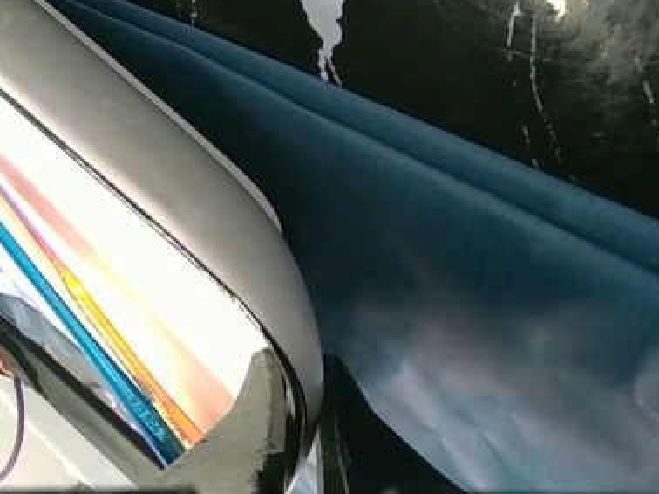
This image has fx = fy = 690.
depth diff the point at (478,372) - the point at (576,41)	53 mm
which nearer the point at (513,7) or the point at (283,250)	The point at (513,7)
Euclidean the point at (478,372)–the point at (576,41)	73 mm
